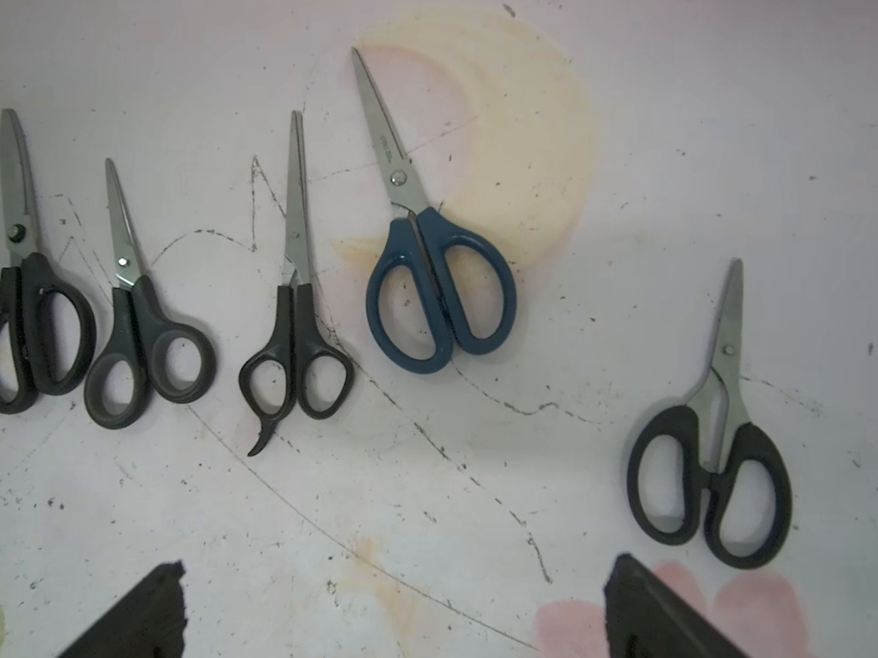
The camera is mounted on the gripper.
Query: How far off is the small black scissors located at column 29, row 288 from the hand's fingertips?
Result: From the fingertips, the distance to the small black scissors located at column 29, row 288 comes to 245mm.
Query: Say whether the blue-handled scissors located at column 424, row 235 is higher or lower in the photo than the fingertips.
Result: The blue-handled scissors located at column 424, row 235 is higher in the photo.
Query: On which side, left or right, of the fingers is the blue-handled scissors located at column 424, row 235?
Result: With respect to the fingers, the blue-handled scissors located at column 424, row 235 is located on the right.
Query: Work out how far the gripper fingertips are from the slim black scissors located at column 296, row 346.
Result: The gap between the jaw tips and the slim black scissors located at column 296, row 346 is about 131mm.
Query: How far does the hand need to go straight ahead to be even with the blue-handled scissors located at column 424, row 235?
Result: Looking down the gripper's axis, the fingertips are behind the blue-handled scissors located at column 424, row 235 by 144mm.
